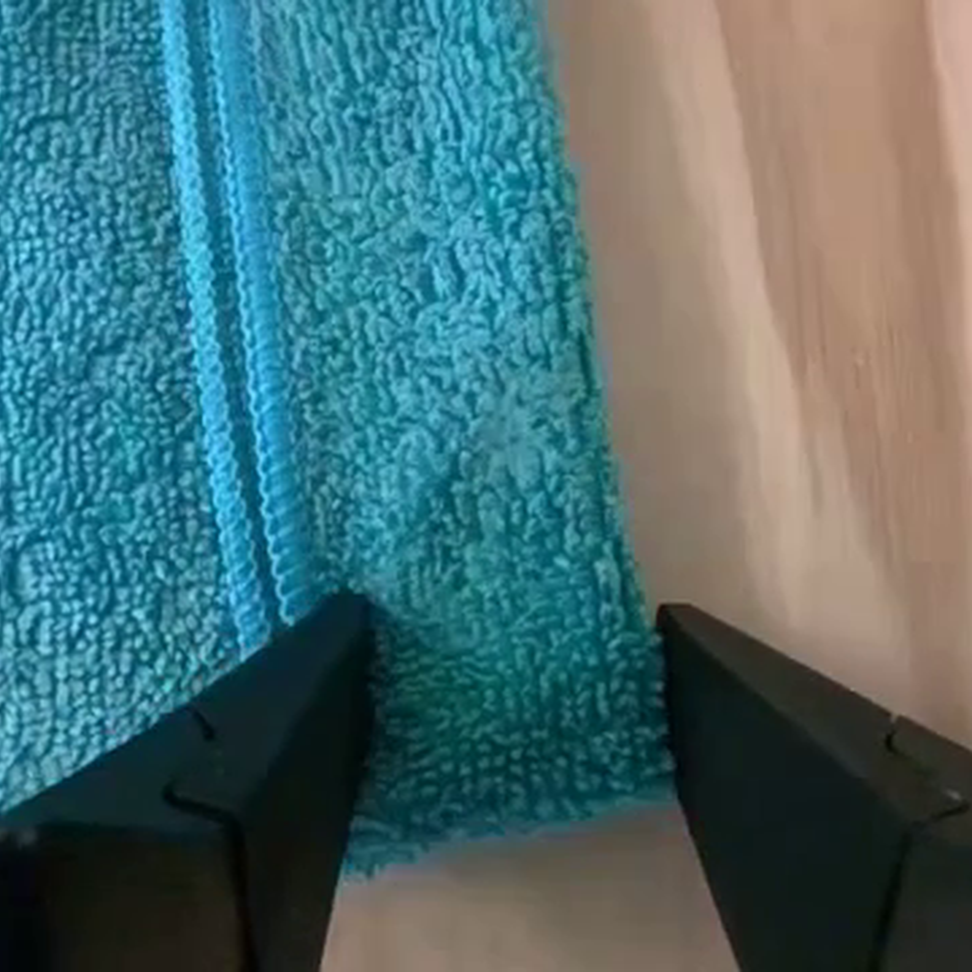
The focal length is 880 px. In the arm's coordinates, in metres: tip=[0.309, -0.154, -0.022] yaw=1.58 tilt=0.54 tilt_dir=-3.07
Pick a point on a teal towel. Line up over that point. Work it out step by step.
Teal towel: pixel (82, 325)
Spot straight below the gripper: (528, 645)
Error right in the picture ≈ -0.056 m
Error up in the picture ≈ 0.040 m
Picture right, in the arm's axes = (cos(yaw), sin(yaw)) = (cos(1.58), sin(1.58)) = (-0.009, 1.000)
Picture up, in the arm's axes = (-sin(yaw), cos(yaw)) = (-1.000, -0.009)
Move = error right × picture right + error up × picture up = -0.056 × (-0.009, 1.000) + 0.040 × (-1.000, -0.009) = (-0.039, -0.056) m
New position = tip + move = (0.309, -0.154) + (-0.039, -0.056) = (0.270, -0.210) m
Length of the move = √((-0.039)² + (-0.056)²) = 0.068 m
Lined up before the move (within 0.02 m)? 0.068 ≥ 0.02, so no
